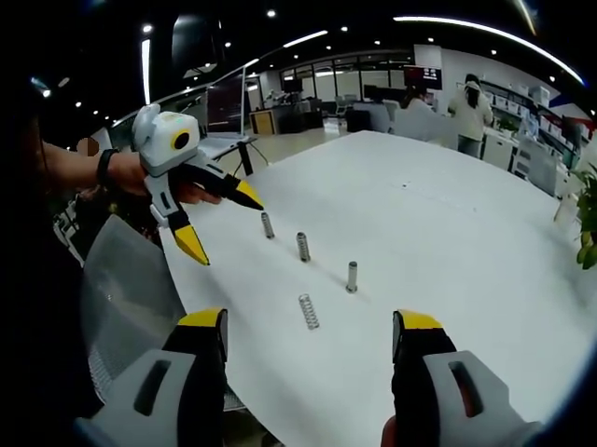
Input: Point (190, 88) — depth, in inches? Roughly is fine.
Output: 160
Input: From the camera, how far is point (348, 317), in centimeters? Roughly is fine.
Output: 25
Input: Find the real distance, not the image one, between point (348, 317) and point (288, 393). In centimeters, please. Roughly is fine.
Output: 13
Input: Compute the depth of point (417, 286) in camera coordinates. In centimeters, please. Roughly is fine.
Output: 26
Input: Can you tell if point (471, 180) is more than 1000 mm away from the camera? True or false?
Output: false
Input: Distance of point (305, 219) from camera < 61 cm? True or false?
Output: true
